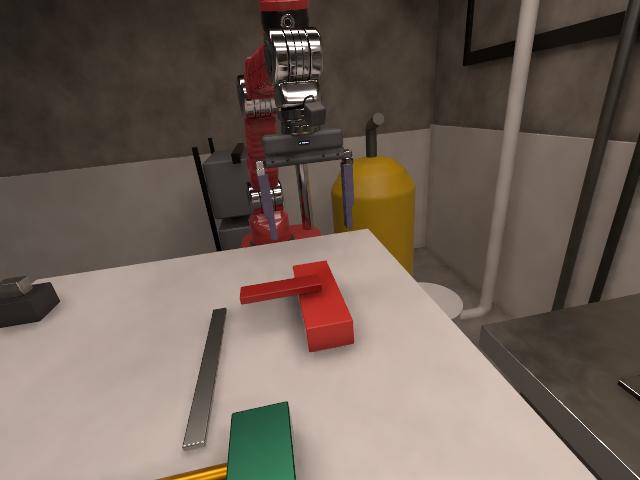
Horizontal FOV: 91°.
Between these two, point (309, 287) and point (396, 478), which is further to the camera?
point (309, 287)

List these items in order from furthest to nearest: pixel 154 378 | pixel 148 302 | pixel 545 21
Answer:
1. pixel 545 21
2. pixel 148 302
3. pixel 154 378

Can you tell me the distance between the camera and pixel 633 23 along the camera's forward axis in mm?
1071

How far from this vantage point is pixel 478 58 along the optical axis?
6.139 feet

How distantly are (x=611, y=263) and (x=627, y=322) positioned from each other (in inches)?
31.42

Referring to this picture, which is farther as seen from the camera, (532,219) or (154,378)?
(532,219)

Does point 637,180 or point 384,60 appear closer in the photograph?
point 637,180

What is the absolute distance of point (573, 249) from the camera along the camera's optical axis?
1.416 m

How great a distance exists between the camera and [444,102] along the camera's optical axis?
91.12 inches

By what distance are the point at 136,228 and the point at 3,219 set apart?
0.853 meters

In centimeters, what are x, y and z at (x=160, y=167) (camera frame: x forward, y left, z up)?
(226.5, 115.4, 52.5)

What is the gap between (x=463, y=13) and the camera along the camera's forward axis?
6.458 feet

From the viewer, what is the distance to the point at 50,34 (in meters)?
1.893

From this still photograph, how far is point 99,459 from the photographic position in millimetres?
346

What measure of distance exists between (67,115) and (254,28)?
4.460ft

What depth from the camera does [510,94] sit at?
149.5cm

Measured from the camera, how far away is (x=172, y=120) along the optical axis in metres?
2.183

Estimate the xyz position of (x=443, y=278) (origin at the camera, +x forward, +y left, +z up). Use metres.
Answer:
(2.408, -0.950, -0.296)

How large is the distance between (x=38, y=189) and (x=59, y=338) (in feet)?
7.466

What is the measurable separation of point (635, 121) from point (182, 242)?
2.674m

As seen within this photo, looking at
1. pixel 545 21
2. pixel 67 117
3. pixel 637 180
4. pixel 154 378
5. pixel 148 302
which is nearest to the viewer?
pixel 154 378

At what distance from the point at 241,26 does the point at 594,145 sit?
6.776 feet

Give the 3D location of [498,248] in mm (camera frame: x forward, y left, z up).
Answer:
(1791, -1021, -49)
